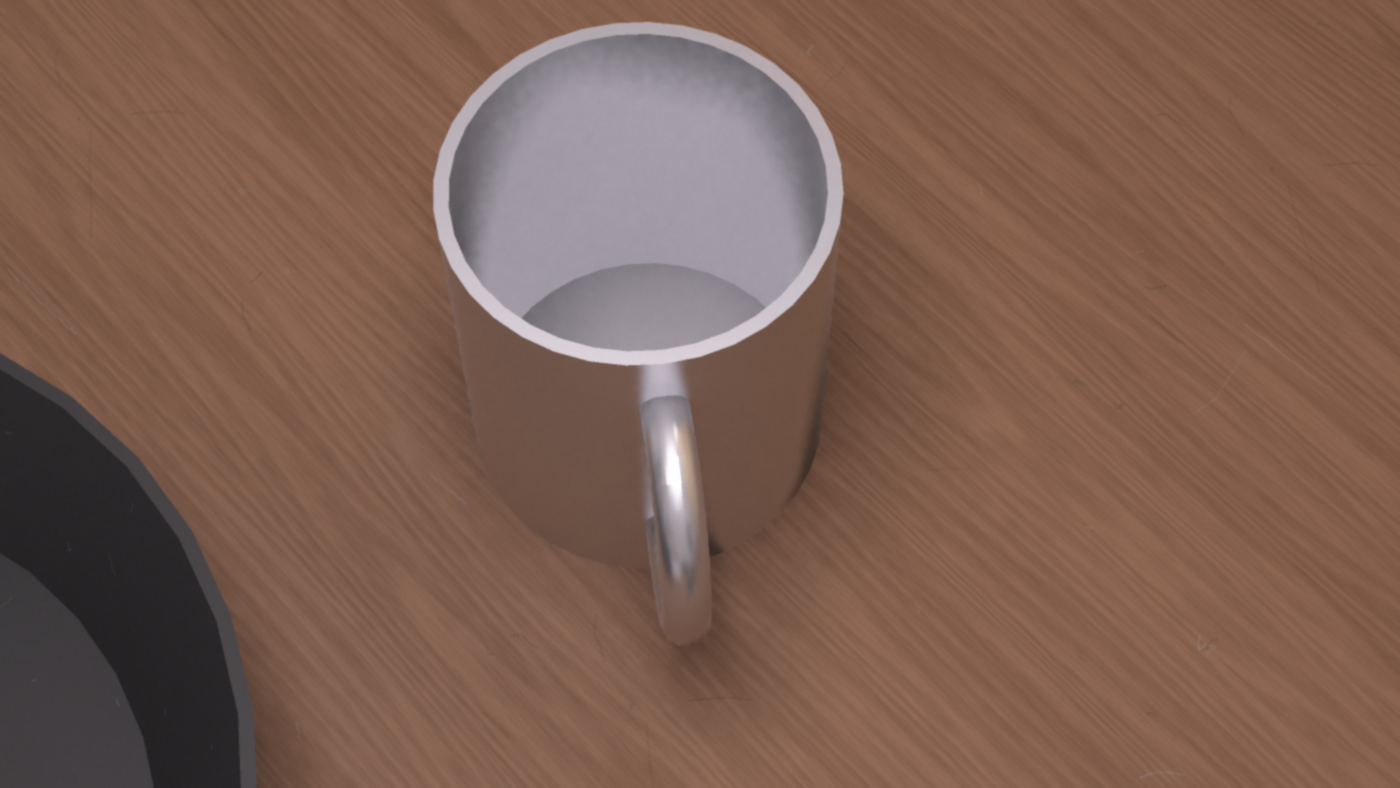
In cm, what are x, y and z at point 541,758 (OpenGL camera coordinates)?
(-3.4, -7.8, -49.6)

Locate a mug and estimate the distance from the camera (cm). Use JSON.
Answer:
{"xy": [643, 251], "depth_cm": 54.5}

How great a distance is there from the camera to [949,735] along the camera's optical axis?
49.8 cm

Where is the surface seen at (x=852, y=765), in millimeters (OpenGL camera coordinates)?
(32, -79, -495)

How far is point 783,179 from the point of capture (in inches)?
19.38

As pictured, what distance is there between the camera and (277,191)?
56.5cm

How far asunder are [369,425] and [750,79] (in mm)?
127

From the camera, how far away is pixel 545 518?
0.509m

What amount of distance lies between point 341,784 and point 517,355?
10.9cm

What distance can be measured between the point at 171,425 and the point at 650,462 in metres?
0.145

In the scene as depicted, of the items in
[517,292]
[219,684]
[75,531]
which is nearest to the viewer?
[219,684]

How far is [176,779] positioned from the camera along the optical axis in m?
0.476

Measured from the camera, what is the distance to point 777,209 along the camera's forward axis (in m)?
0.505

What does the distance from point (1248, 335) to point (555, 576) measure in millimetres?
172

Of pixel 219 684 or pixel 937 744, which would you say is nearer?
pixel 219 684

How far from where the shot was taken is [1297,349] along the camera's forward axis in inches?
21.39

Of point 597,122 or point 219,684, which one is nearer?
point 219,684

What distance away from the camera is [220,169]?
56.8cm
